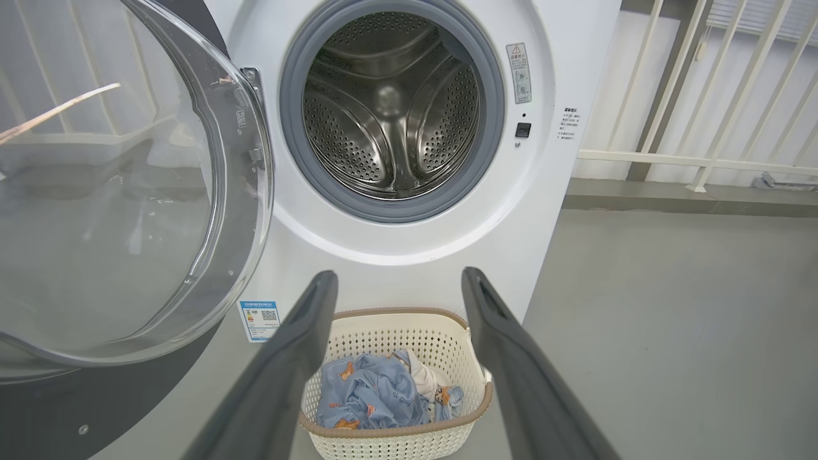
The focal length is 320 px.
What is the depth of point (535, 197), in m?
0.517
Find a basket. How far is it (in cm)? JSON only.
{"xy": [424, 329], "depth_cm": 58.9}
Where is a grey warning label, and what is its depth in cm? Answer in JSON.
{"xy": [518, 58], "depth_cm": 42.8}
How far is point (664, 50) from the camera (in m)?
1.216
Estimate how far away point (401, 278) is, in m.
0.574
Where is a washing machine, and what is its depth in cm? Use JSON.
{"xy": [339, 136], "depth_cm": 76.6}
